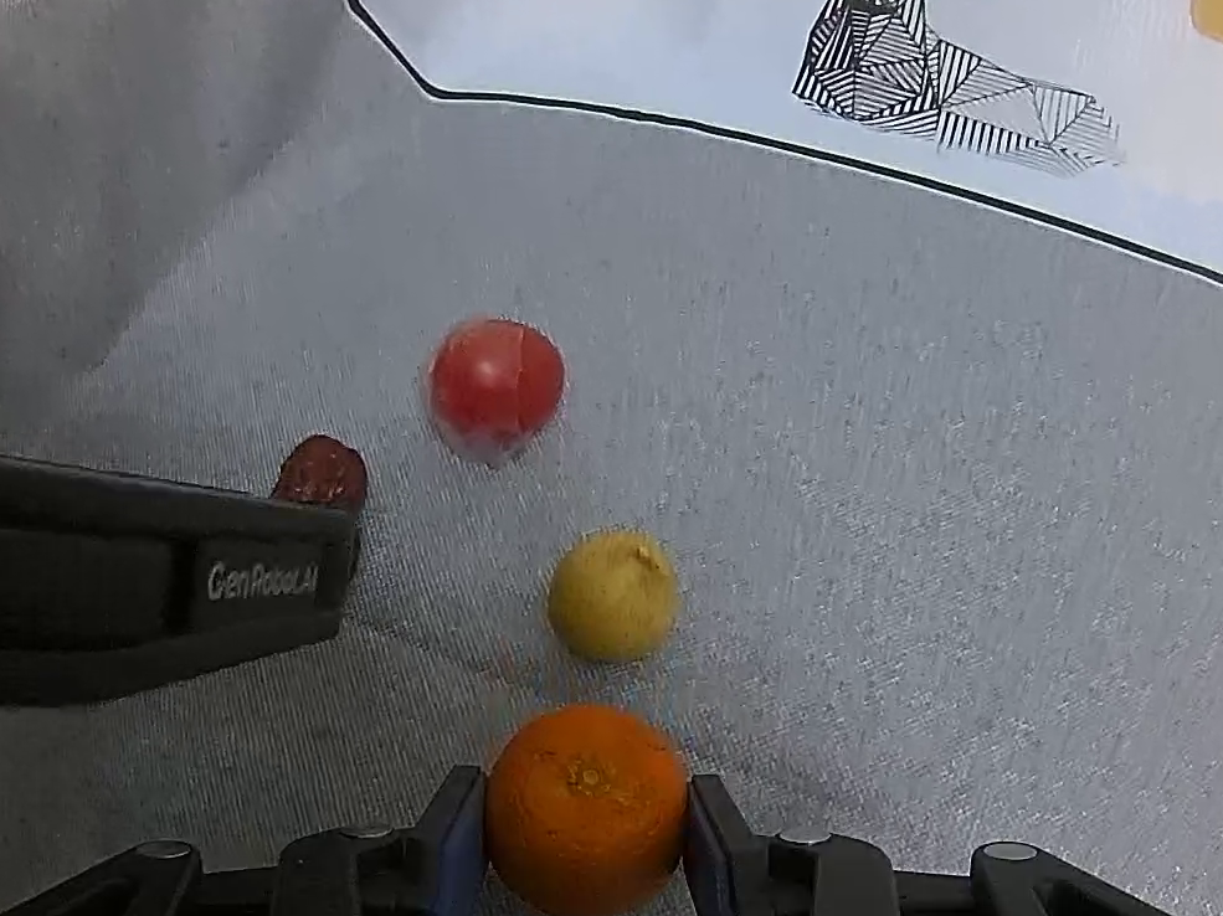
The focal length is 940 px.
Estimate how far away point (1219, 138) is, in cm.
26.0
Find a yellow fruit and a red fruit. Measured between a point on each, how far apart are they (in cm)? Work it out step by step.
Yellow fruit: at (612, 592), depth ≈ 18.2 cm
Red fruit: at (496, 380), depth ≈ 21.0 cm
Difference in the image plane ≈ 5.4 cm
Depth difference = 21.0 - 18.2 = 2.8 cm
Distance = sqrt(difference in the image plane^2 + depth difference^2) = sqrt(5.4^2 + 2.8^2) = 6.1 cm
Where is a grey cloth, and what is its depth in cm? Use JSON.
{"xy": [1054, 543], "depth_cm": 20.0}
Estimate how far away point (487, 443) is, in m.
0.222
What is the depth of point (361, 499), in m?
0.213
